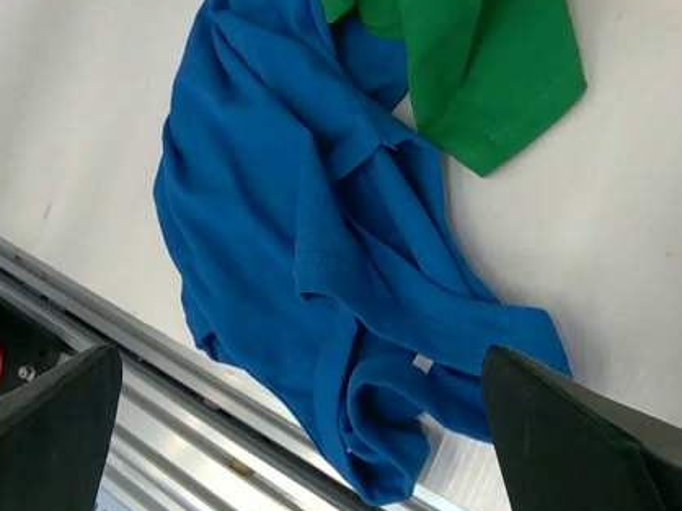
Question: Can you tell how far the blue garment at (301, 237) is from the camera in cm? Number only.
Answer: 37.1

Question: Can you tell how far pixel (645, 88) is from the camera in cm? Number only.
Answer: 35.2

Question: Can you tell how far pixel (465, 252) is from the camera in cm? Number only.
Answer: 38.0

